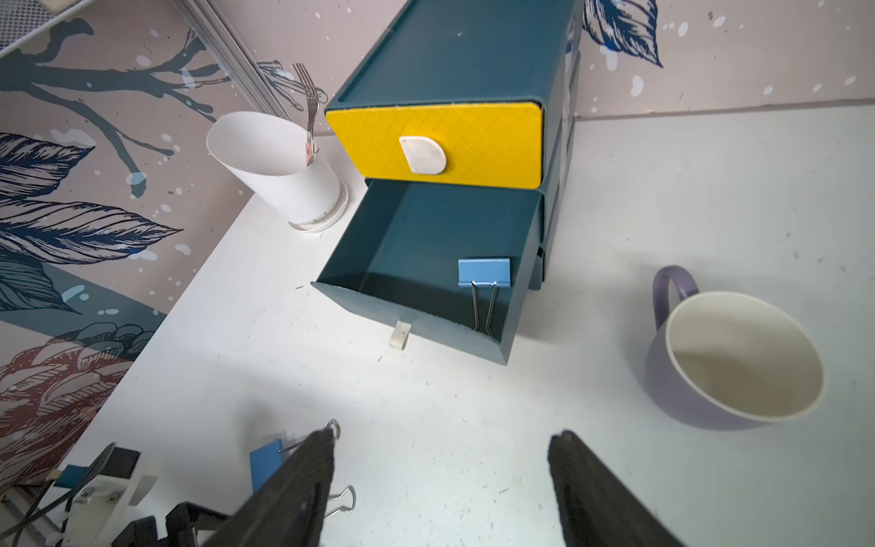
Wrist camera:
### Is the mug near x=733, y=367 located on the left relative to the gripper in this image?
nope

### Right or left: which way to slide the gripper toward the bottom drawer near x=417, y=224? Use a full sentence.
Relative to the gripper, the bottom drawer near x=417, y=224 is on the left.

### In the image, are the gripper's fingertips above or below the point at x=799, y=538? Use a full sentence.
In the image, the gripper's fingertips are above the point at x=799, y=538.

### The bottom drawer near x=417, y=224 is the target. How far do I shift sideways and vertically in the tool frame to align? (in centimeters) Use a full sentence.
To line the gripper up with the bottom drawer near x=417, y=224 in its own frame, it should move 2.7 cm left and 2.8 cm down.

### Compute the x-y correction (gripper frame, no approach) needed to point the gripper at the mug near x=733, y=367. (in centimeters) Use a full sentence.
To line the gripper up with the mug near x=733, y=367 in its own frame, it should move 24.2 cm right and 9.1 cm down.

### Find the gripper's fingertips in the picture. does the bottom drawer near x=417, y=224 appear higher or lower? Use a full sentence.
In the picture, the bottom drawer near x=417, y=224 appears higher than the gripper's fingertips.

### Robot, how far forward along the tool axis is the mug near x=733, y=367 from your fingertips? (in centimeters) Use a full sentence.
Measured along the approach axis, the fingertips are short of the mug near x=733, y=367 by 13.2 cm.

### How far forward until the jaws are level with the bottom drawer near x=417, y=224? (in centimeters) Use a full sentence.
Depth-wise, along the approach, the bottom drawer near x=417, y=224 lies in front of the fingers by 28.3 cm.

